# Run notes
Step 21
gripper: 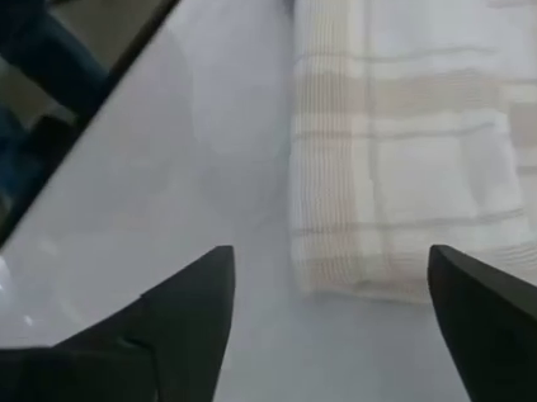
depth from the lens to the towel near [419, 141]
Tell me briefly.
Its depth is about 17.1 cm.
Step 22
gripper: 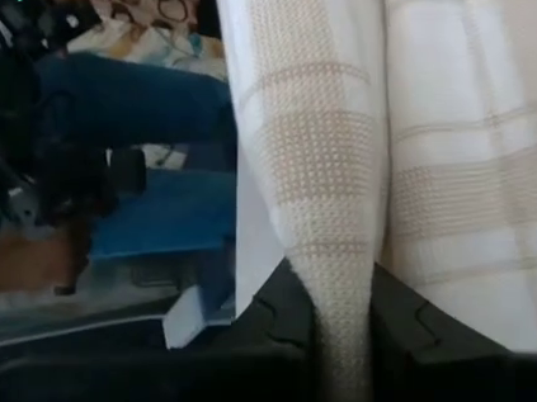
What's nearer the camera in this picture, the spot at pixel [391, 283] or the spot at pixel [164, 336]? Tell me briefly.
It looks like the spot at pixel [391, 283] is nearer.
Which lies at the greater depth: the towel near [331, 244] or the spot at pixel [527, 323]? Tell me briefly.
The spot at pixel [527, 323] sits farther back.
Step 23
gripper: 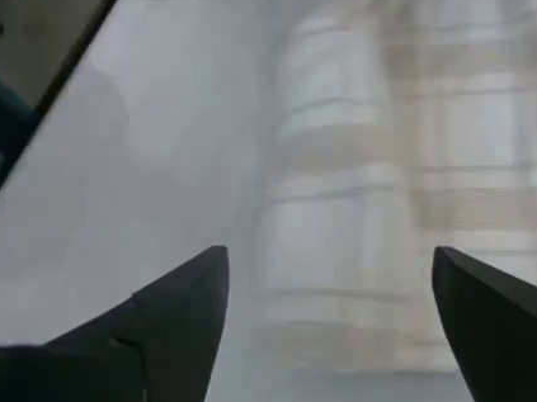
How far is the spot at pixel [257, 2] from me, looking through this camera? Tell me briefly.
The spot at pixel [257, 2] sits about 25.0 cm away.
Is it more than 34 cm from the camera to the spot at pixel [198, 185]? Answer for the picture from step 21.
No
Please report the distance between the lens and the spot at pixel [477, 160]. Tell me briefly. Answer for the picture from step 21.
I'd say 16.1 cm.
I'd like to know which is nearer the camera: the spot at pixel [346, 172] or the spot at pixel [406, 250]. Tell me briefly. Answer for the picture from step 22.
Pretty sure it's the spot at pixel [346, 172].
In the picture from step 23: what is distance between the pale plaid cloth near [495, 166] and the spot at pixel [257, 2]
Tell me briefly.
Somewhere around 16.7 cm.
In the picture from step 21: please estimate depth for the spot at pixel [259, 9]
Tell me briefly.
It's roughly 22.0 cm from the lens.
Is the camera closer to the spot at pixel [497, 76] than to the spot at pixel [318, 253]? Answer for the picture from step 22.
No
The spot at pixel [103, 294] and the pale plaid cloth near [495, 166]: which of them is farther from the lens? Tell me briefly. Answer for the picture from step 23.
The spot at pixel [103, 294], I'd say.
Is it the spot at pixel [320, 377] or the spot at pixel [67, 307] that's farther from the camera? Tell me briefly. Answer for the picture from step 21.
That's the spot at pixel [67, 307].
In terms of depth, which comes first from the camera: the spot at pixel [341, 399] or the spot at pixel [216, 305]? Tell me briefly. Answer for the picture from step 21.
The spot at pixel [216, 305] is nearer.
